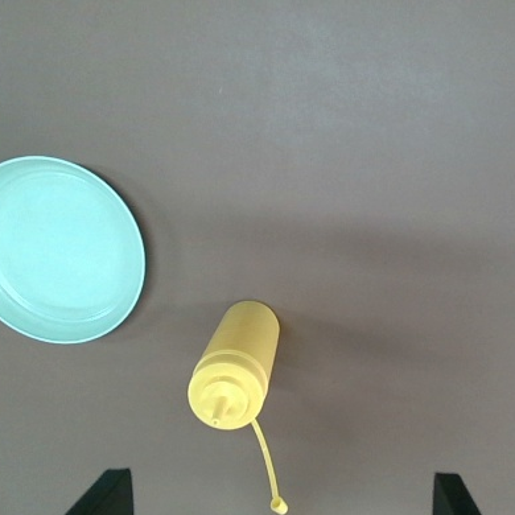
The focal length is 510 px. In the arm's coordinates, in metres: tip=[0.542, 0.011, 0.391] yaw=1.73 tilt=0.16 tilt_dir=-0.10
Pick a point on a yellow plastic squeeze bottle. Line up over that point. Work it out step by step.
Yellow plastic squeeze bottle: at (229, 384)
Spot straight below the gripper: (322, 255)
Gap right in the picture ≈ -0.070 m
Gap up in the picture ≈ -0.073 m
Picture right, in the arm's axes = (cos(yaw), sin(yaw)) = (cos(1.73), sin(1.73)) = (-0.159, 0.987)
Picture up, in the arm's axes = (-sin(yaw), cos(yaw)) = (-0.987, -0.159)
Move = gap right × picture right + gap up × picture up = -0.070 × (-0.159, 0.987) + (-0.073) × (-0.987, -0.159) = (0.083, -0.057) m
Goal = tip + move = (0.542, 0.011) + (0.083, -0.057) = (0.625, -0.046) m
Length of the move = √(0.083² + (-0.057)²) = 0.101 m
Lined up before moving (within 0.02 m)? 0.101 ≥ 0.02, so no
